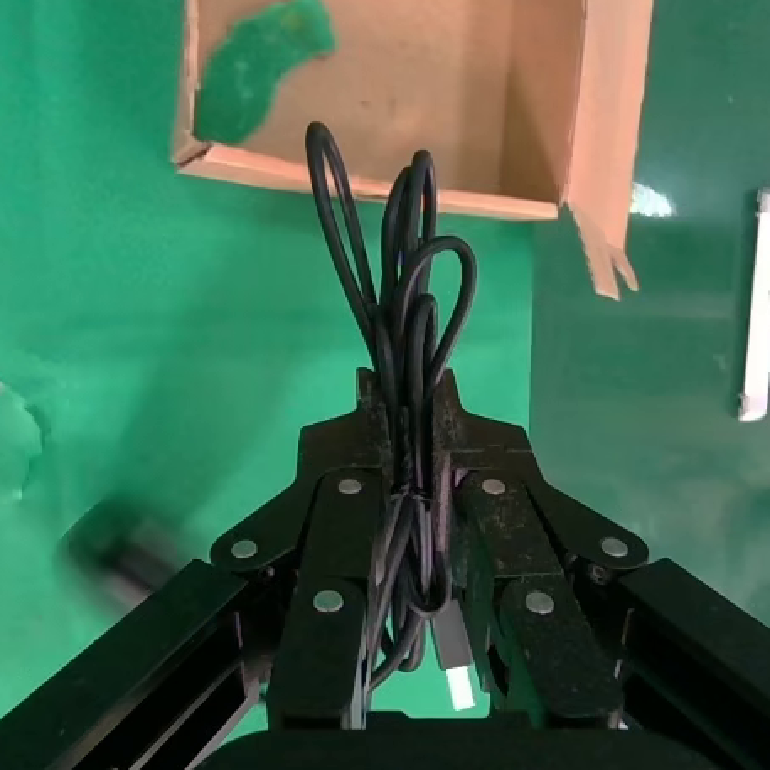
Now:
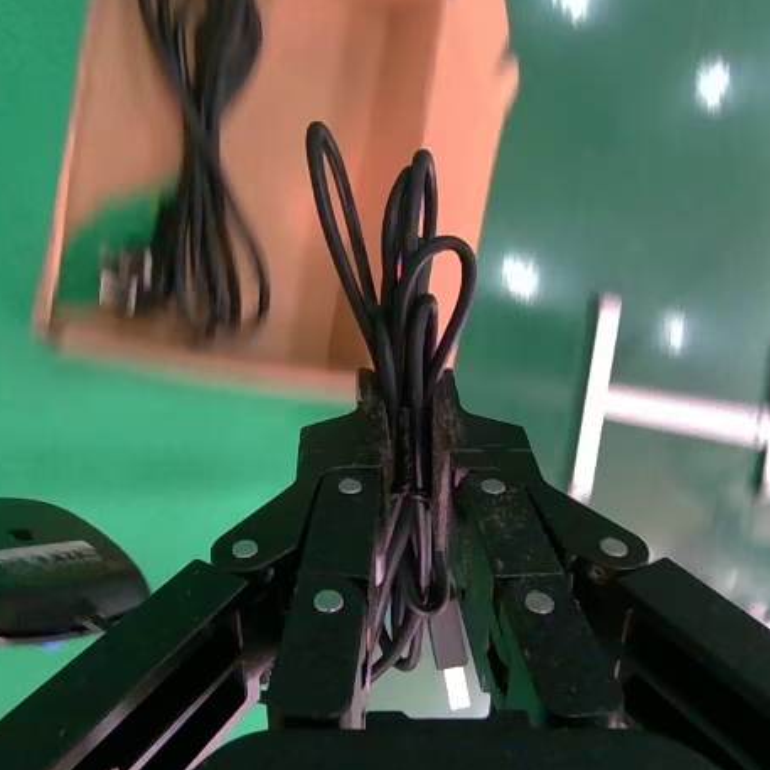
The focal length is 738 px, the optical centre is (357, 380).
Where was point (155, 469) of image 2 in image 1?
[322, 325]
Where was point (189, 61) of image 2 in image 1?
out of view
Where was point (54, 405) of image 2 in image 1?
[206, 253]
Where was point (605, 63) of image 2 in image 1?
out of view
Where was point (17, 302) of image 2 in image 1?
[154, 136]
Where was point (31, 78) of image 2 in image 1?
out of view
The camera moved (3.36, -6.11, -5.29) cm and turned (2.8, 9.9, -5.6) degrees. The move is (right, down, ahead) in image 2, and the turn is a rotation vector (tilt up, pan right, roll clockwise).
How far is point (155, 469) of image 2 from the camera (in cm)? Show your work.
Match in image 1: (322, 325)
Lens distortion: small
Corrected for the turn = (322, 325) rotated by (-2.8, -9.9, 5.6) degrees = (196, 351)
Disparity in y = 351 - 469 = -118 px
Pixels from centre = 351 - 380 = -29 px
Depth = (focal length × move down - pixels from centre × move ahead) / disparity = (738 × (-6.11) - (-29) × (-5.29)) / (-118) = (-4509.18 - 153.41) / (-118) = -4662.59 / (-118) = 39.5 cm
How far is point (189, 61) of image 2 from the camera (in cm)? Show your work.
Match in image 1: out of view, so can't triangulate
Depth by eye ≈ 38.9 cm
